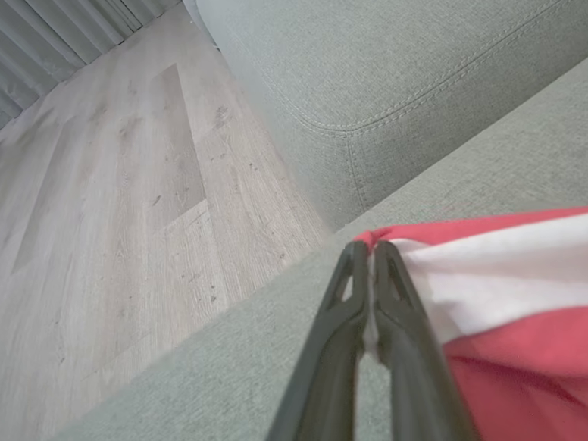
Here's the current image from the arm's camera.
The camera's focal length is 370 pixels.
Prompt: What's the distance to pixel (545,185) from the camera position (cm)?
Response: I'd estimate 13.3 centimetres.

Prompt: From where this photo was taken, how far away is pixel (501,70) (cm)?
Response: Its depth is about 28.2 centimetres.

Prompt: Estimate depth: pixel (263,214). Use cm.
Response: Roughly 86.3 centimetres from the viewpoint.

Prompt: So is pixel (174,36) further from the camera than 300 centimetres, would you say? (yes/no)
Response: no

